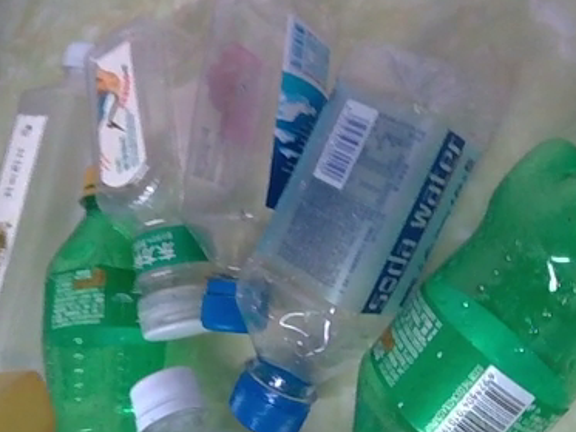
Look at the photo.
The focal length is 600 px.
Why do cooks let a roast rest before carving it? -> Resting helps the meat keep its juices when it is cut.
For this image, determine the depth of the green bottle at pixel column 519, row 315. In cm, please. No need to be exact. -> Around 18 centimeters
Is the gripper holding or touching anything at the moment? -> nothing that can be seen
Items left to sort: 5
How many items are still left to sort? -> 5 items
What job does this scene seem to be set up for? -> probably sorting recyclables
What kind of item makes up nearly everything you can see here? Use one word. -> bottles
